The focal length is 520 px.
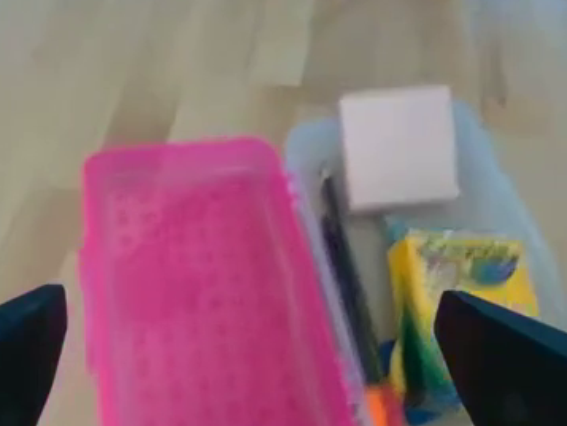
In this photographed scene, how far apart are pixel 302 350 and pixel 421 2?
0.331 metres

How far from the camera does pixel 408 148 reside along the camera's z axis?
14.48 inches

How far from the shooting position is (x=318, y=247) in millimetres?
327

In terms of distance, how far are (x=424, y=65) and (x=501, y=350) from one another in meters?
0.387

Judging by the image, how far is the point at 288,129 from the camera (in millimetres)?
404

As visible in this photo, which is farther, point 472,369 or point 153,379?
point 153,379

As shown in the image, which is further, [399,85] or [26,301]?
[399,85]

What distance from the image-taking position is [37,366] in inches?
3.43

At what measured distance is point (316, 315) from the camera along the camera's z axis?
31.7cm

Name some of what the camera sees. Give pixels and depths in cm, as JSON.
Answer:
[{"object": "dark pen", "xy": [348, 293], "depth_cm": 32.3}, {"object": "green-yellow crayon box", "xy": [421, 280], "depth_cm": 30.4}]

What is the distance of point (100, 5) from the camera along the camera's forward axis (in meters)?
0.451

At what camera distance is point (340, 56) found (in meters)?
0.442

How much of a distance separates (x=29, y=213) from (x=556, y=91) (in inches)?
16.43

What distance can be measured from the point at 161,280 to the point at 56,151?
0.140 metres

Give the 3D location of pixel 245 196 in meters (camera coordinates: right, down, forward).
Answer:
(-0.029, -0.012, 0.370)

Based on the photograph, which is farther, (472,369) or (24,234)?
(24,234)

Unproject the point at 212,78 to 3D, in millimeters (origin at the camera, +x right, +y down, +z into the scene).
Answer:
(-60, -110, 422)

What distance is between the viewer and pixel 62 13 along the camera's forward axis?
1.454 ft
